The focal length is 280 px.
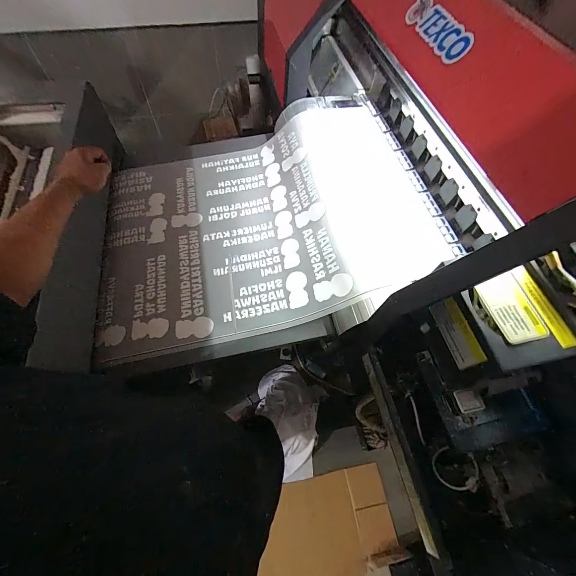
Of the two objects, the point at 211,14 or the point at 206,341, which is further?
the point at 211,14

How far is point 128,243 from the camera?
29.09 inches

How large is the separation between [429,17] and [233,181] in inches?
21.62

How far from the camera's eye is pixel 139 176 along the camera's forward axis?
859 mm

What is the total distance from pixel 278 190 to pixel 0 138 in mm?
706

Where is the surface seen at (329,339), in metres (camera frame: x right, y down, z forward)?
(0.215, 0.266, 1.466)

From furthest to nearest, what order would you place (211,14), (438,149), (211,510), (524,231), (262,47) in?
(262,47) > (211,14) > (438,149) > (211,510) > (524,231)

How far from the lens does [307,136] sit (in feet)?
2.552

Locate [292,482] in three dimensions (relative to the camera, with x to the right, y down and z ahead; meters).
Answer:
(0.016, 0.842, 1.221)

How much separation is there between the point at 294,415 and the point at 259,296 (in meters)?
0.792

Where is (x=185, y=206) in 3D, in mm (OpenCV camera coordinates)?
(-287, -228, 787)

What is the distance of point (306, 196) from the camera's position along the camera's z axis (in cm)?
71.4

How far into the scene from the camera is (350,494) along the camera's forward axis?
1204 mm

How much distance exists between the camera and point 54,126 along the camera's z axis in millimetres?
715

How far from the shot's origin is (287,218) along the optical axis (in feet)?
2.385

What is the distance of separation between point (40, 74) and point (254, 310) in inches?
52.61

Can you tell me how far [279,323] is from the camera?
24.01 inches

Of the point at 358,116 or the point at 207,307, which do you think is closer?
the point at 207,307

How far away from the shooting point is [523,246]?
0.331 metres

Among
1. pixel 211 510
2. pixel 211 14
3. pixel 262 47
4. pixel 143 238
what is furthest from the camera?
pixel 262 47

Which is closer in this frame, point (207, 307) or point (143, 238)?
point (207, 307)

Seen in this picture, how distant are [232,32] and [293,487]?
1.957 metres

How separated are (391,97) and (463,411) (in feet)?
2.643
